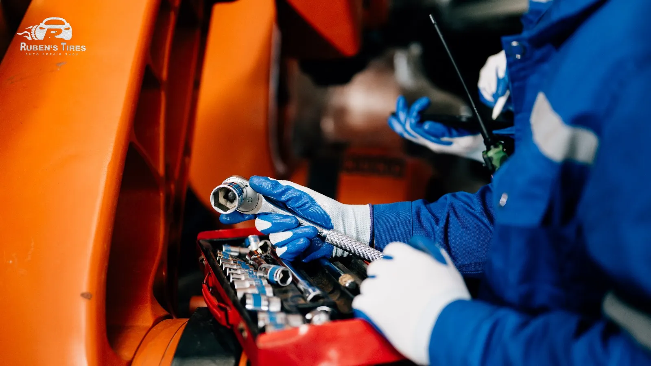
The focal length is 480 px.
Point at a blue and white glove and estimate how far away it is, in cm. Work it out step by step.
Position in the image: (309, 211)
Edge pixels: (219, 216), (369, 232)
Span in the image = √((369 - 219)² + (232 - 216)²) = 151 px
Actual span ≈ 21.3 cm
Depth = focal length × actual span / span in the image = 480 × 21.3 / 151 = 67.7 cm
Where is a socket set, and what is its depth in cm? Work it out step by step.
Position in the image: (287, 303)
Edge pixels: (199, 258), (398, 359)
Span in the image = √((398 - 199)² + (359 - 258)²) = 223 px
Actual span ≈ 24.9 cm
Depth = focal length × actual span / span in the image = 480 × 24.9 / 223 = 53.6 cm
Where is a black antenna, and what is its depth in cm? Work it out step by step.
Position in the image: (467, 93)
Edge pixels: (431, 15), (491, 145)
Span in the image = √((491 - 431)² + (145 - 15)²) = 143 px
Actual span ≈ 22.3 cm
Depth = focal length × actual span / span in the image = 480 × 22.3 / 143 = 74.9 cm
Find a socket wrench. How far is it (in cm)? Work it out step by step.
Position in the image: (261, 204)
Edge pixels: (215, 187), (381, 257)
Span in the image = √((381 - 215)² + (257 - 187)²) = 180 px
Actual span ≈ 23.7 cm
Depth = focal length × actual span / span in the image = 480 × 23.7 / 180 = 63.2 cm
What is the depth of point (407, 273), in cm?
50.4
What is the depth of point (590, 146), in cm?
42.4
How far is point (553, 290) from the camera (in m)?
0.476
